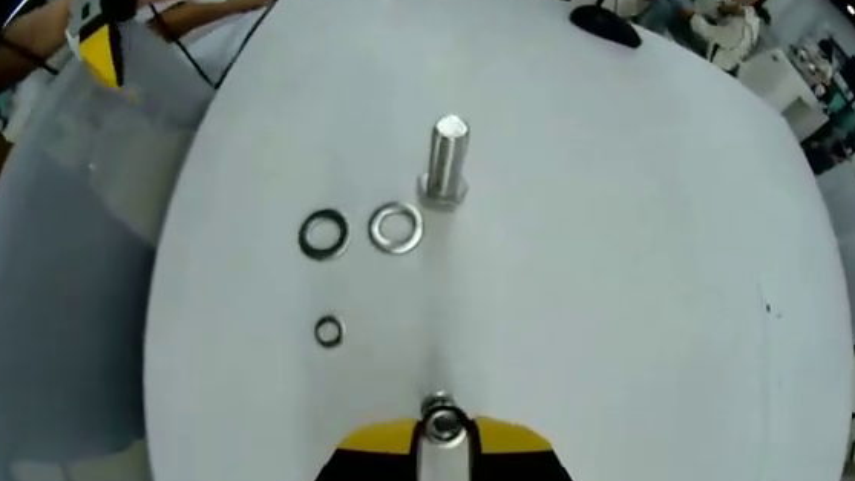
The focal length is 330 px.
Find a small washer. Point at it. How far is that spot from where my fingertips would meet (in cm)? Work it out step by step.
Where the fingertips would meet: at (444, 425), depth ~ 12.5 cm
Small washer: at (394, 209), depth ~ 20.6 cm
Ahead = object depth - fingertip depth = 20.6 - 12.5 = 8.1 cm
Right of the fingertips ~ -3.0 cm
Down from the fingertips ~ -10.6 cm
Total distance = sqrt(ahead**2 + right**2 + down**2) = sqrt(8.1**2 + (-3.0)**2 + (-10.6)**2) = 13.7 cm
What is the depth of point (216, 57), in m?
0.451
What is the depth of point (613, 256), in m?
0.209
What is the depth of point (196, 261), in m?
0.189
